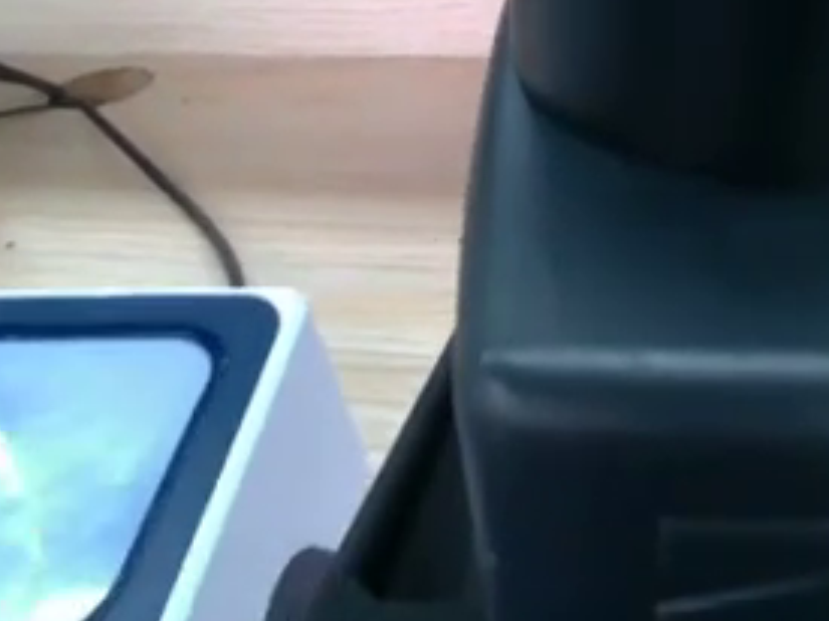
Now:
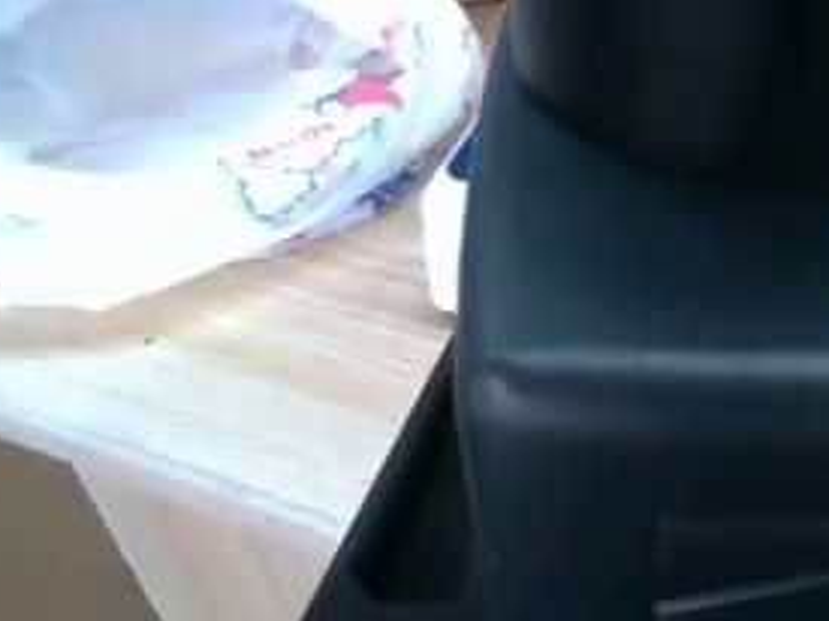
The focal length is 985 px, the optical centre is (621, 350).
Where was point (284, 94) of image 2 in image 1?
out of view
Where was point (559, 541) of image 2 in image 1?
on the gripper
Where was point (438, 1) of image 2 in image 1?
out of view
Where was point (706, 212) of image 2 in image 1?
on the gripper
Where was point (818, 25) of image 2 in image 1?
on the gripper
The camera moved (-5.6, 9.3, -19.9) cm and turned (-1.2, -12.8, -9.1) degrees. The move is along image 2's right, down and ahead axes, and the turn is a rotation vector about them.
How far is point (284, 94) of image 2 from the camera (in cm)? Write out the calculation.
In image 1: out of view, so can't triangulate
Depth by eye ≈ 61.1 cm
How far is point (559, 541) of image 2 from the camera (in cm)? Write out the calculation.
In image 1: it moves with the camera, so can't triangulate
Depth by eye ≈ 5.5 cm
